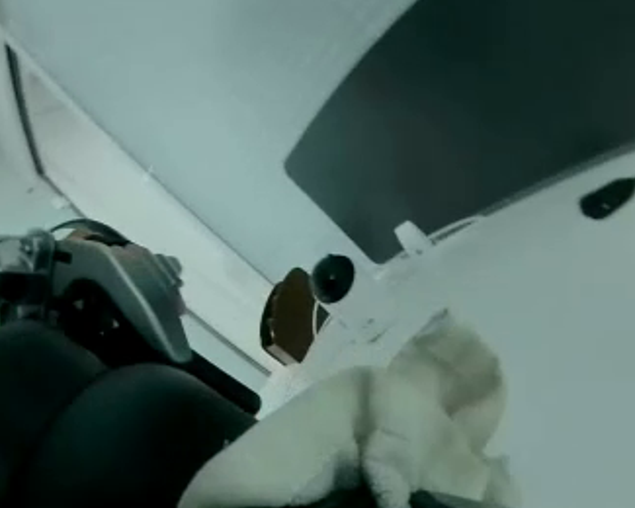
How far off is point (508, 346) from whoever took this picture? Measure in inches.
6.6 inches.

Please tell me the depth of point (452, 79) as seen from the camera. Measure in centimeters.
29.7 centimeters.

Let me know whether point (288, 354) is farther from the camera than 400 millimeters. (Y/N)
Y.

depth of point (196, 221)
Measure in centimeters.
84.2 centimeters.

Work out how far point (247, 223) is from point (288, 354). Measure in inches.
13.9 inches.

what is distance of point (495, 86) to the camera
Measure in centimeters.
27.5 centimeters.

